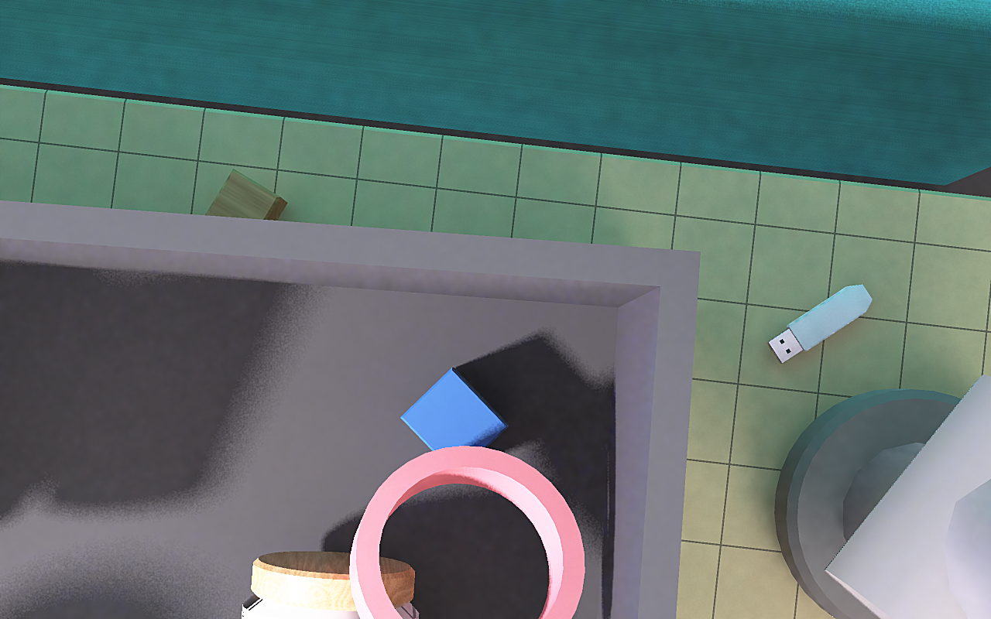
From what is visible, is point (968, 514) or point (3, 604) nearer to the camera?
point (968, 514)

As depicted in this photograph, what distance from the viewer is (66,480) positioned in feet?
2.152

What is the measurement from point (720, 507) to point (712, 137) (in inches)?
23.74

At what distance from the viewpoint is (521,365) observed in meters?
0.659

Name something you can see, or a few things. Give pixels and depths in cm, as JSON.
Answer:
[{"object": "cube", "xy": [246, 200], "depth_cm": 64.0}, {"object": "jar", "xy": [320, 586], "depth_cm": 58.1}]

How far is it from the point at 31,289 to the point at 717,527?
0.338 m

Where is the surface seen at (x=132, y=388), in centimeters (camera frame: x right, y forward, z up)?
(-16.9, 65.8, -3.7)

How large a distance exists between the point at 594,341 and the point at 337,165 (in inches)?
5.74

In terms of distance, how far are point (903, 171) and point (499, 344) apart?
722mm

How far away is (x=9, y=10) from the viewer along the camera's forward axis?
102.4cm

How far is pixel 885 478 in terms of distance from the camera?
0.581m

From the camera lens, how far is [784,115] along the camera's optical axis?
1082mm

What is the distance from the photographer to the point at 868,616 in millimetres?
623

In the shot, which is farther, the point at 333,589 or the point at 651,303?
the point at 333,589

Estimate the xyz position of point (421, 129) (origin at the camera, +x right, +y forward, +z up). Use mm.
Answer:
(-69, 1319, 168)

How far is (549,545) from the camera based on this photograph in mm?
600

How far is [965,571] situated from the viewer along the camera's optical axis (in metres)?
0.473
